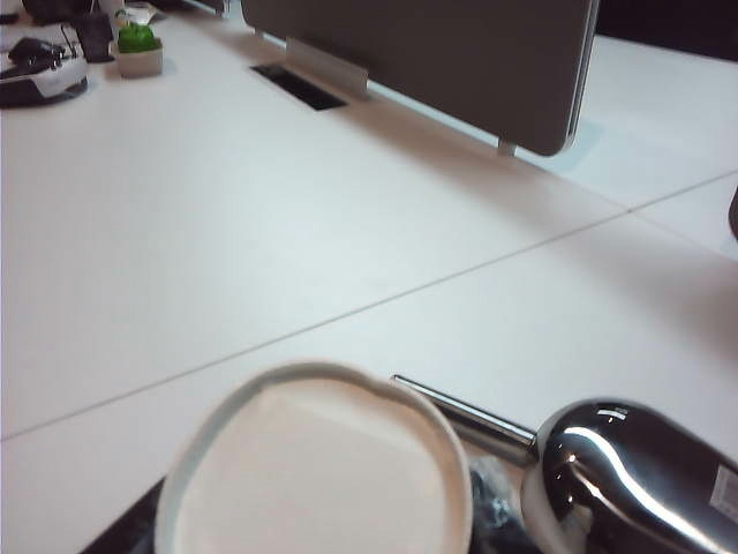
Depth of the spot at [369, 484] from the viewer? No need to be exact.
Approximately 9 centimeters
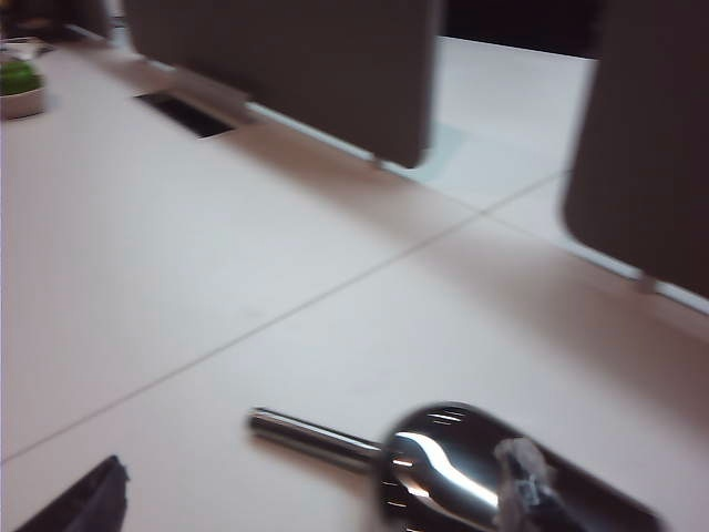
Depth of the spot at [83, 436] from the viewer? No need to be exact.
Approximately 38 centimeters
